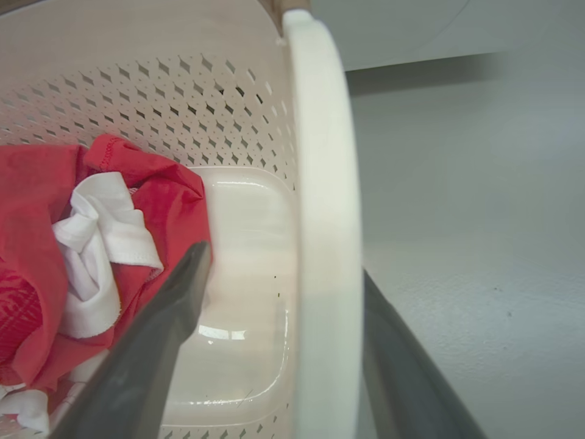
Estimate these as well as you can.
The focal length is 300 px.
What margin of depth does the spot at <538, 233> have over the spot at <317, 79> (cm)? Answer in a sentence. Depth difference is 12.1 centimeters.
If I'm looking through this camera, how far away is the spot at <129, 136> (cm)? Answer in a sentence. The depth is 19.7 centimeters.
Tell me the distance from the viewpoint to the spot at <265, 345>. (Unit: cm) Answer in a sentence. It's 17.8 centimeters away.
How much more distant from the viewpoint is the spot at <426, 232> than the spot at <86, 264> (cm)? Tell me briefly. by 5.3 centimeters
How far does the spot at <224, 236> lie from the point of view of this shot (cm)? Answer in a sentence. That's 20.6 centimeters.
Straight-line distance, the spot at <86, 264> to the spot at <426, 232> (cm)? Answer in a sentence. It comes to 20.3 centimeters.
